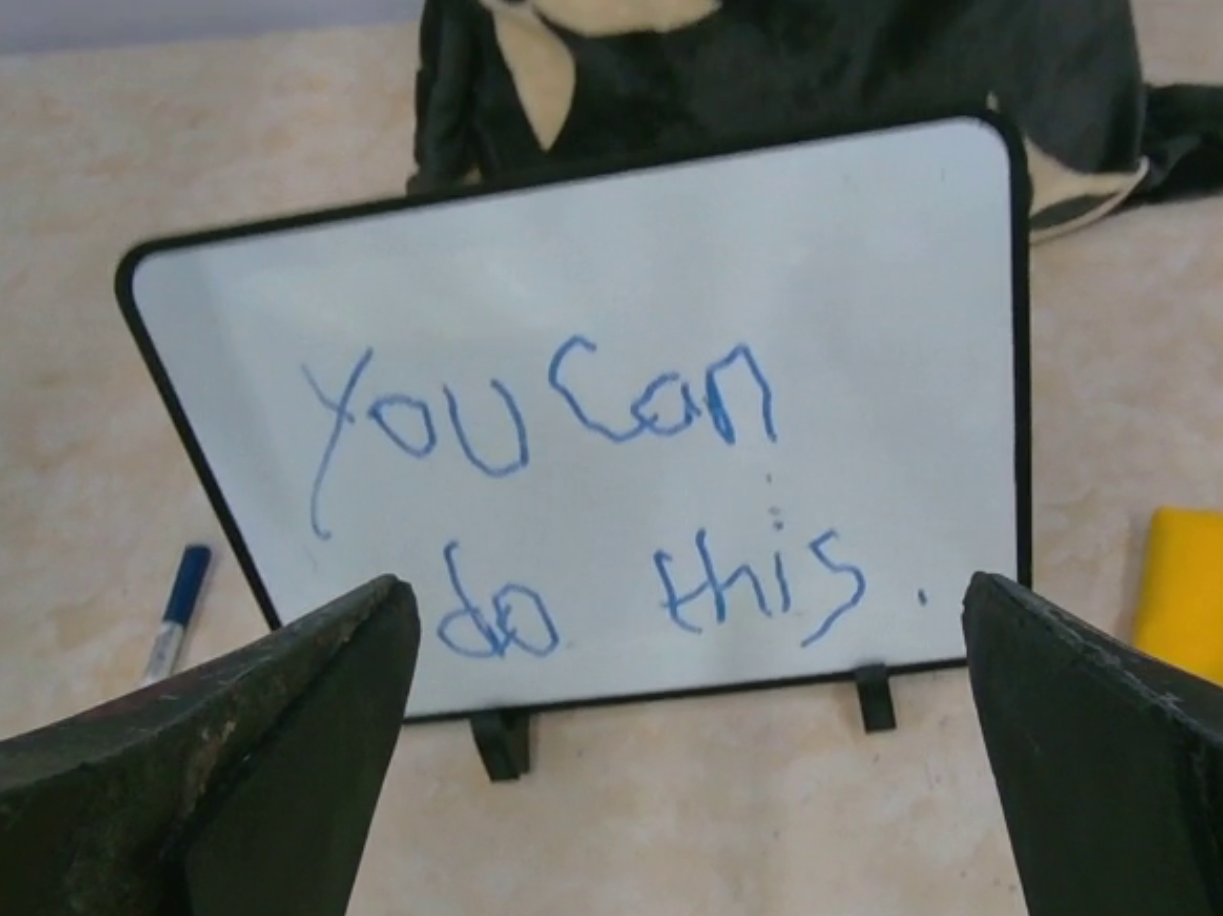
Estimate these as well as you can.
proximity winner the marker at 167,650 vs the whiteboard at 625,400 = whiteboard
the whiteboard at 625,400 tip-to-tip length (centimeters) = 29.4
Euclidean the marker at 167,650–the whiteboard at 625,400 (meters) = 0.284
